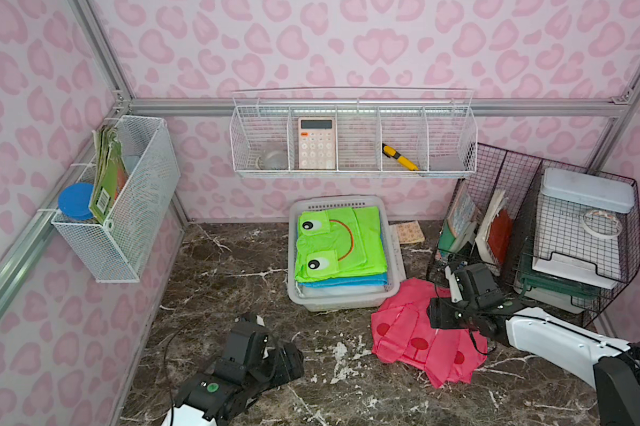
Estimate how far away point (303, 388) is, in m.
0.903
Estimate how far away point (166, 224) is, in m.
1.196
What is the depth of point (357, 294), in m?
0.977
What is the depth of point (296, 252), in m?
1.018
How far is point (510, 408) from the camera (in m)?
0.867
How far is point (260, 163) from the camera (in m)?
0.994
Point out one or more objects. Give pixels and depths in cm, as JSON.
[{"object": "white plastic lidded box", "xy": [572, 235], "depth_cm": 90.7}, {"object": "black wire rack", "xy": [572, 233], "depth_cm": 91.4}, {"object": "white calculator", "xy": [316, 147], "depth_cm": 95.9}, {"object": "green booklets in basket", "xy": [112, 170], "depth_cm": 74.3}, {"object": "tan patterned card", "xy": [408, 233], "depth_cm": 119.1}, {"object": "books in black rack", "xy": [494, 240], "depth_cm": 107.6}]
